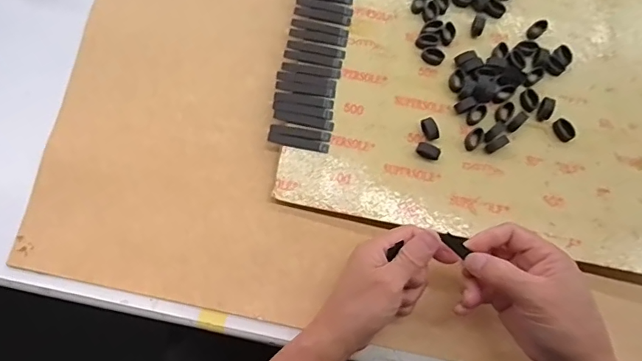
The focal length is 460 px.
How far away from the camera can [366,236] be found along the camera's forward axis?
46.0 cm

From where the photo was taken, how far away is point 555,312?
37.0 cm

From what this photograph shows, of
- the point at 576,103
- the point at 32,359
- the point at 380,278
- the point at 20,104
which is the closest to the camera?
the point at 380,278

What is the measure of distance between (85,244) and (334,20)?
33.9cm

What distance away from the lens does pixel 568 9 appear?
0.55 metres

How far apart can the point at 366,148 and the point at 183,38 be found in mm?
233

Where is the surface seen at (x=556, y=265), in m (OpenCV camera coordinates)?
(0.177, 0.067, 0.387)

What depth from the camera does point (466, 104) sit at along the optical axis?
0.49 m

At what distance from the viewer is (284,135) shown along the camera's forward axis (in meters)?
0.46

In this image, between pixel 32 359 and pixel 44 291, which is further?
pixel 32 359

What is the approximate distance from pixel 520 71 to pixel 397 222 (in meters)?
0.20

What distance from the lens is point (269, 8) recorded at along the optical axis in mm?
532

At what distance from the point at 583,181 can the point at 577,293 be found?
0.15 metres

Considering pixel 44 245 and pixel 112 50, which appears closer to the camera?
pixel 44 245

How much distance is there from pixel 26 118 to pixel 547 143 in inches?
20.84

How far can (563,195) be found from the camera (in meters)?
0.48

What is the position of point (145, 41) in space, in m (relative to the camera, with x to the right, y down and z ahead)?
(-0.190, -0.150, 0.490)

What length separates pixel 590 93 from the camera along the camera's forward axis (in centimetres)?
52.3

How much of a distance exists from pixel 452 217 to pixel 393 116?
11.3 centimetres

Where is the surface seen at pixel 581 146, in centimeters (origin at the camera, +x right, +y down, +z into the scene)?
(24.6, -3.0, 50.0)

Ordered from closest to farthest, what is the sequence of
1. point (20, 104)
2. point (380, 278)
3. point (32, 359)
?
point (380, 278) → point (20, 104) → point (32, 359)

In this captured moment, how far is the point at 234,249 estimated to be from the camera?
435 mm
